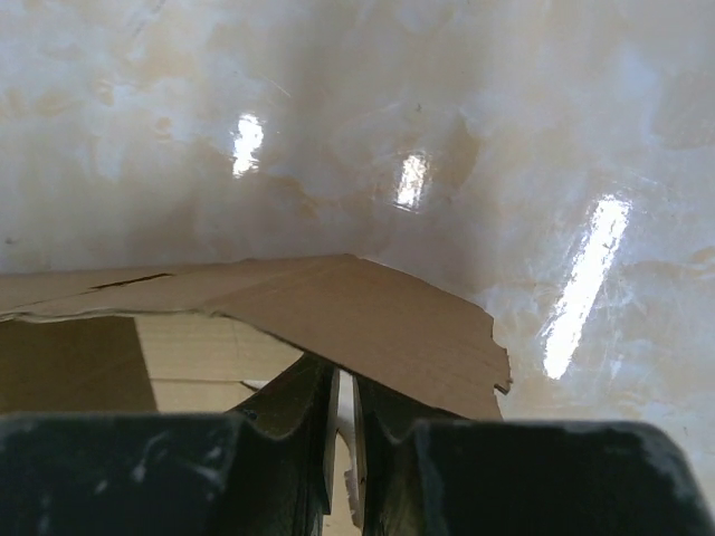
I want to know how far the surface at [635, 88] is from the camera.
~120 mm
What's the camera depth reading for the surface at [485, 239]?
~141 mm
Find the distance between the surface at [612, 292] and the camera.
~134 mm
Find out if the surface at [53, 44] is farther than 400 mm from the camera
No
